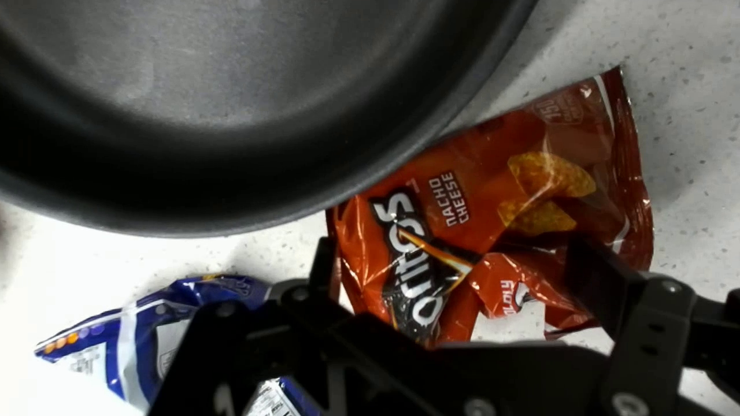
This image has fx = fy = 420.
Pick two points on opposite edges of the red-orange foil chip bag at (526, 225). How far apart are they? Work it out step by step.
True size ≈ 13.6 cm
Endpoints: (350, 298), (641, 179)
Apparent size = √((641 − 350)² + (298 − 179)²) = 314 px
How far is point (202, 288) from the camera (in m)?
0.215
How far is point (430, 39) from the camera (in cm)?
17.2
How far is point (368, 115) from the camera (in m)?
0.183
